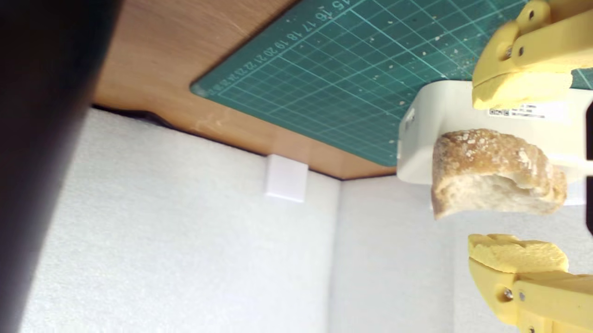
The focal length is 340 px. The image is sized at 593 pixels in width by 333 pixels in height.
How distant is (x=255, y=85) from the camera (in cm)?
32.6

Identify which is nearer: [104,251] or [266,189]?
[104,251]

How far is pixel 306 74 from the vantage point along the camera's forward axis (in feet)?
0.969

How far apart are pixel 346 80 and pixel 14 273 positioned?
27.2 cm

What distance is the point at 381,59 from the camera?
0.859 ft

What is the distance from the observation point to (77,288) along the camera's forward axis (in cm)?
38.9

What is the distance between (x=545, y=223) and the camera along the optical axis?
1.362ft

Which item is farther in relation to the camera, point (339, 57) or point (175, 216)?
point (175, 216)

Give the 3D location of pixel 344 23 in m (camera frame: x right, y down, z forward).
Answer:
(0.038, -0.099, 0.228)

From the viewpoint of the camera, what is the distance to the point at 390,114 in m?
0.352

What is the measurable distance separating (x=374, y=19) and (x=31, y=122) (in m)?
0.204

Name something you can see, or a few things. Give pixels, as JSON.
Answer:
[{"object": "bread", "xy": [495, 171]}]

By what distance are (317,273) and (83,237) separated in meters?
0.367

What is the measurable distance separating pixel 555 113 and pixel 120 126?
1.486ft

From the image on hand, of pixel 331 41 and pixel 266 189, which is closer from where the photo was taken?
pixel 331 41

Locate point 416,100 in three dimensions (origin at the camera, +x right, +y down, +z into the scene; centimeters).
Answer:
(11.6, -6.6, 30.8)

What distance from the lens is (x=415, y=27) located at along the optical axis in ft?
0.733

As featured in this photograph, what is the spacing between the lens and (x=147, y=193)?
0.445 metres
